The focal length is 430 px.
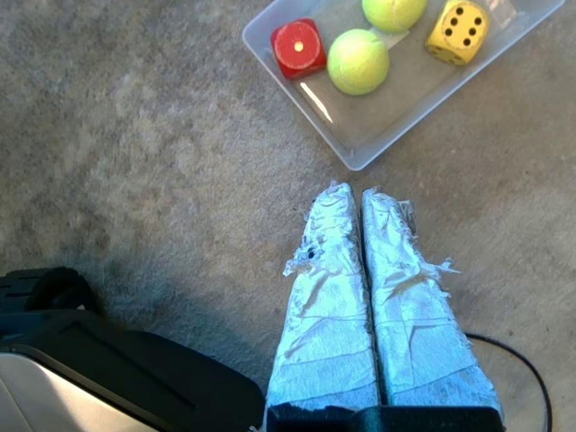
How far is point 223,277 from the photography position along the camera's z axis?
1.807ft

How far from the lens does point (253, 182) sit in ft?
1.73

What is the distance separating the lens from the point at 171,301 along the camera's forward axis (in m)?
0.56

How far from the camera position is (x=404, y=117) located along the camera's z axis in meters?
0.49

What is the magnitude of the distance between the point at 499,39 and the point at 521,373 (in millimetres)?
422

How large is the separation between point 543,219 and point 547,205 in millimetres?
17

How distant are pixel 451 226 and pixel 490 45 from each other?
0.686 ft

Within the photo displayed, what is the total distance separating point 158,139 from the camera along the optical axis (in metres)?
0.53

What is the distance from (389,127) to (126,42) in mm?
315

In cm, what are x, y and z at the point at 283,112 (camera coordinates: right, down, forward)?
(-0.4, -12.0, 50.8)

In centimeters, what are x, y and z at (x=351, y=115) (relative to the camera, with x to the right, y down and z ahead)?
(7.3, -11.5, 49.9)

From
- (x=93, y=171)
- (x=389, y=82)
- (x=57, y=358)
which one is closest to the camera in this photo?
(x=57, y=358)

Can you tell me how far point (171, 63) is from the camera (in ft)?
1.68

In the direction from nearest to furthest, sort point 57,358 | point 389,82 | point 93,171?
point 57,358 → point 389,82 → point 93,171

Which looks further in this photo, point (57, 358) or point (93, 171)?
point (93, 171)

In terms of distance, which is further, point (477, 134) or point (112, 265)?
point (112, 265)

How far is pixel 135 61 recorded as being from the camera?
51.4 cm

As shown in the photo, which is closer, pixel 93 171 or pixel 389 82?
pixel 389 82

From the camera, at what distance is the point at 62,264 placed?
0.57 metres

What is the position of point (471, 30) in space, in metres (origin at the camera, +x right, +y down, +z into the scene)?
(0.187, -0.189, 0.431)

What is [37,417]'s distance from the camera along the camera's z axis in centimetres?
32.2

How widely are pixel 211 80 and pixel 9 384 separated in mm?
352

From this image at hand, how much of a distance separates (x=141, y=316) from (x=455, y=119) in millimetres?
458
